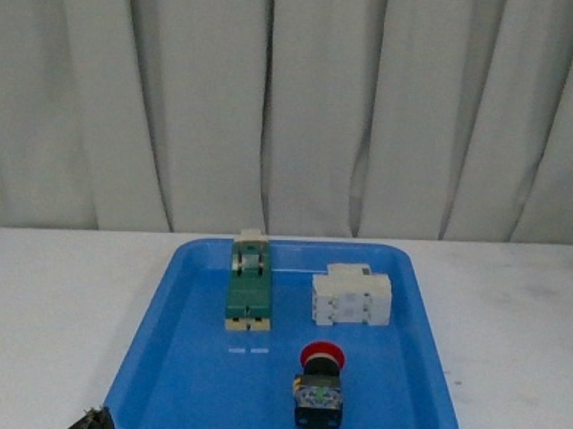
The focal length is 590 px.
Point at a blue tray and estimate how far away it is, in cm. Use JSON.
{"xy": [200, 388], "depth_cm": 50.4}
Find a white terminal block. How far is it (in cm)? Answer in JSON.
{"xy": [350, 293], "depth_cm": 57.5}
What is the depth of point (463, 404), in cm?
49.2
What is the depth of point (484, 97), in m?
0.63
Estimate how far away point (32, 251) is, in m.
0.72
